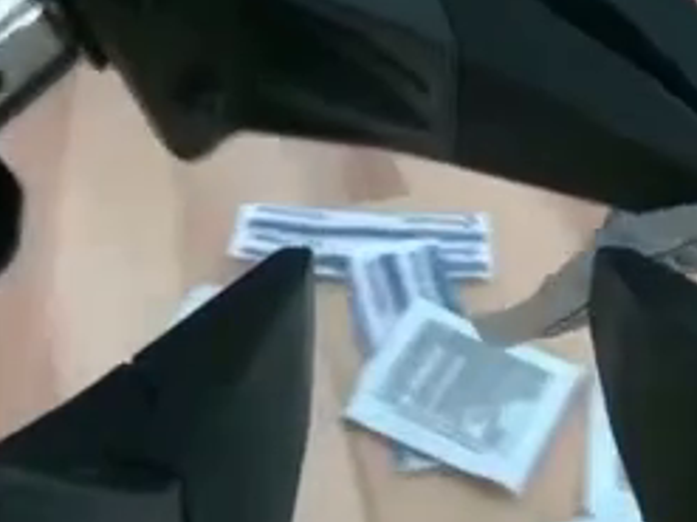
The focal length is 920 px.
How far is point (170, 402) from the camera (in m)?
0.07
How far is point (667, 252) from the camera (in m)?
0.11
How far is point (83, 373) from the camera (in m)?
0.29
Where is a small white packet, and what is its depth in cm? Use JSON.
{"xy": [461, 396], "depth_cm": 26.9}
